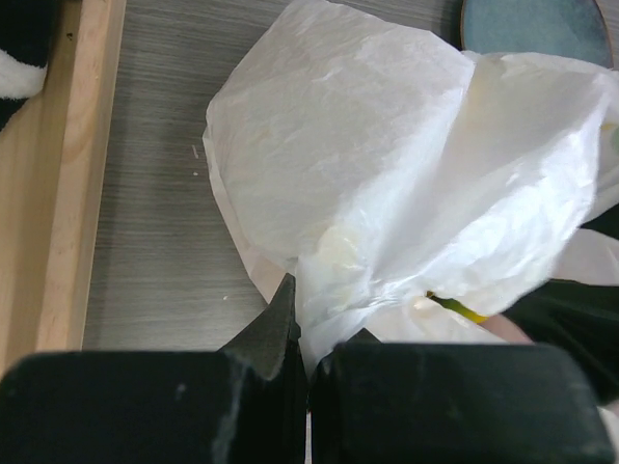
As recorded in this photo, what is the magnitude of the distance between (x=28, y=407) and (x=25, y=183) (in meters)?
0.308

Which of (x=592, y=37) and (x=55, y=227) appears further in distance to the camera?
(x=592, y=37)

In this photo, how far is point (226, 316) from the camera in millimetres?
327

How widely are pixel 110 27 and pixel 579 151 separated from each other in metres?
0.281

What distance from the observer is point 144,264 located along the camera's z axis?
0.308 metres

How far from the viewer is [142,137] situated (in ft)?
1.023

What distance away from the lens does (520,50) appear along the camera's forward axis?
42.9 centimetres

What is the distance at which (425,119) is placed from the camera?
0.503 feet

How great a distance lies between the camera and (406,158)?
144 millimetres

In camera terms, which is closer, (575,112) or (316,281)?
(316,281)

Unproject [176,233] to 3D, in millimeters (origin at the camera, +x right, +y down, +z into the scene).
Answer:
(-103, 1, 317)

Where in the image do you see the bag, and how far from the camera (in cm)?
[398,167], 14.2 cm

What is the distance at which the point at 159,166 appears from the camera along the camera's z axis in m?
0.315

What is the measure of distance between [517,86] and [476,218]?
0.246ft

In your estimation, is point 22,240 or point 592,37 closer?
point 22,240

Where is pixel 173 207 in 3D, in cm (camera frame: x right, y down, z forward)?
(-10.5, -1.9, 31.7)

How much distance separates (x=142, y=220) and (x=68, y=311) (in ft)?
0.288

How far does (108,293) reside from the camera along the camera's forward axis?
0.300m
